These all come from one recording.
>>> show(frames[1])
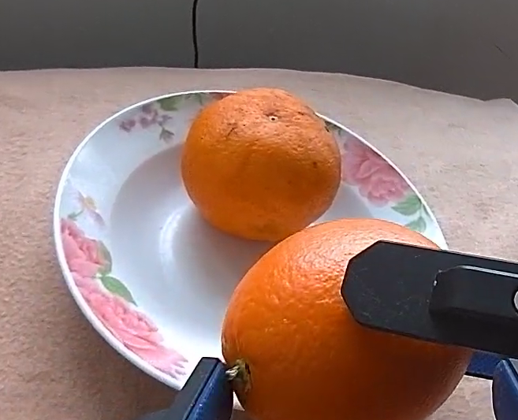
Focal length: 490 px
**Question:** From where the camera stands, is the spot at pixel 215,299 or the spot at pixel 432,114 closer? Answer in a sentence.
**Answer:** Comparing the spot at pixel 215,299 with the spot at pixel 432,114, the nearer to the camera is the spot at pixel 215,299.

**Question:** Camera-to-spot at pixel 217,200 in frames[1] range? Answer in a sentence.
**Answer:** From the lens, the spot at pixel 217,200 in frames[1] is about 0.200 metres away.

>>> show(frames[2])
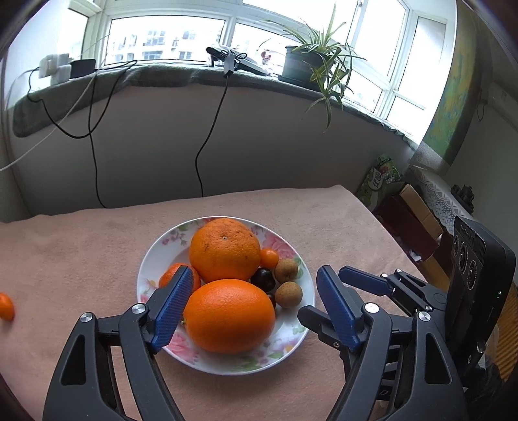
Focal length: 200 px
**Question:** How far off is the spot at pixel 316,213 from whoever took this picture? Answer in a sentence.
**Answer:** The estimated depth of the spot at pixel 316,213 from the camera is 0.349 metres.

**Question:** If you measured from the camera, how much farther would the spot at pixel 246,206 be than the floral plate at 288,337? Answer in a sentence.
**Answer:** How much farther the spot at pixel 246,206 is than the floral plate at 288,337 from the camera: 0.163 metres.

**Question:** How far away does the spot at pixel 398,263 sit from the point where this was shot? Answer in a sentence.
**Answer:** The range from the camera to the spot at pixel 398,263 is 0.295 metres.

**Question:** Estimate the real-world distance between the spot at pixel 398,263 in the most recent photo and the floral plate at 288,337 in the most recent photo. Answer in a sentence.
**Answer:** The Euclidean distance from the spot at pixel 398,263 in the most recent photo to the floral plate at 288,337 in the most recent photo measures 0.279 metres.

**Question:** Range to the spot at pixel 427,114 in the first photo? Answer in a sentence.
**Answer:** From the lens, the spot at pixel 427,114 in the first photo is about 0.379 metres away.

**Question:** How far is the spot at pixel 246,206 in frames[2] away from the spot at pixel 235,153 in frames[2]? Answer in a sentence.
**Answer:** The Euclidean distance from the spot at pixel 246,206 in frames[2] to the spot at pixel 235,153 in frames[2] measures 0.169 metres.

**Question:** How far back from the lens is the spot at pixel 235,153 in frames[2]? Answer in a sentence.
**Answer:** The distance between the lens and the spot at pixel 235,153 in frames[2] is 0.430 metres.

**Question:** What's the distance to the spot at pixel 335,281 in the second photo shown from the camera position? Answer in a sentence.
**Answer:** Looking through the camera, the spot at pixel 335,281 in the second photo shown is about 0.092 metres away.

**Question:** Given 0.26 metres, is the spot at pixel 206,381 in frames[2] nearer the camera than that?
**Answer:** yep

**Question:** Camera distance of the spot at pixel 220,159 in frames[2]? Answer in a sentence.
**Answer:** The range from the camera to the spot at pixel 220,159 in frames[2] is 0.425 metres.

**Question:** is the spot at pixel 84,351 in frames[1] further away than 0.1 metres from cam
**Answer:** yep

